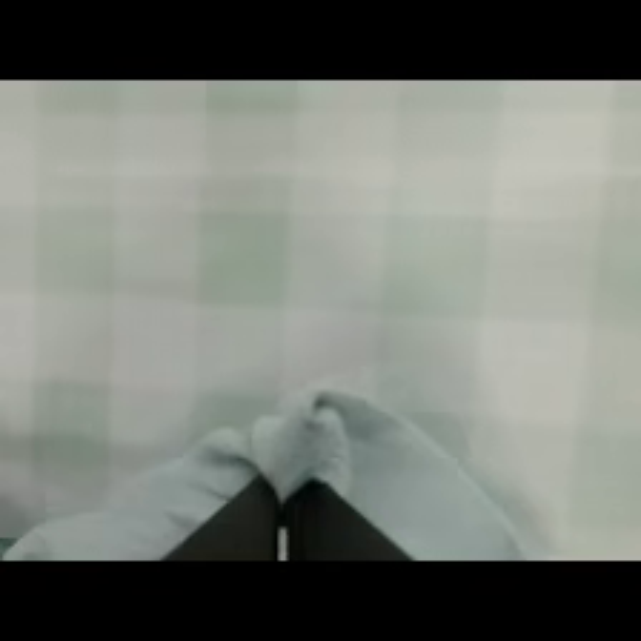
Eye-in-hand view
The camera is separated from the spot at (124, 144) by 11.4 inches.
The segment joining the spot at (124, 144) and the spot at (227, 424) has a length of 5.2 inches.
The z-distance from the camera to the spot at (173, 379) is 11.6 inches.
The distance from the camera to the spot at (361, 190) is 10.6 inches.
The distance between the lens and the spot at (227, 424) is 11.4 inches.
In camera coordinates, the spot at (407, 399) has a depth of 10.6 inches.
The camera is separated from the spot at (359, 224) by 10.6 inches.
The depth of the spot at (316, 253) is 10.8 inches.
